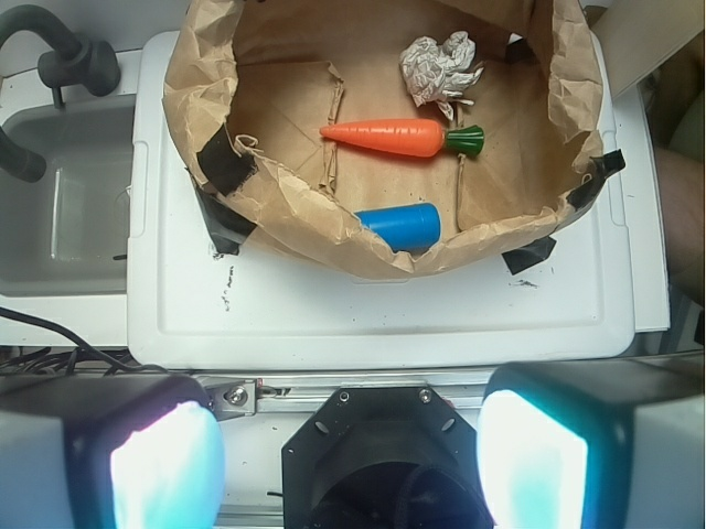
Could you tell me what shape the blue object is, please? Cylindrical, with a rounded end
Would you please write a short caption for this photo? A few colourful items inside an open brown paper bag next to a sink.
I'd like to know the distance between the dark faucet located at <66, 61> and the white paper located at <437, 66>. Use m. ~0.32 meters
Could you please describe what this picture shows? An open brown paper bag, held with black tape on a white surface beside a grey sink, contains an orange carrot, a blue cylindrical object and a crumpled whitish ball, with parts of a gripper visible at the bottom.
